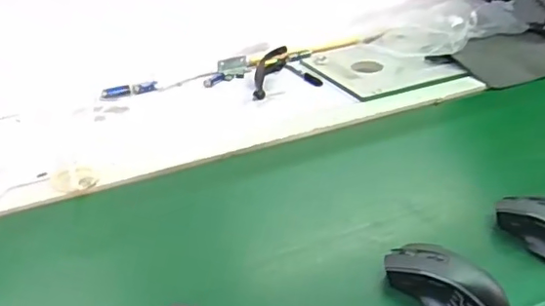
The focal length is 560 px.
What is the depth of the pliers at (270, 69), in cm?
102.7
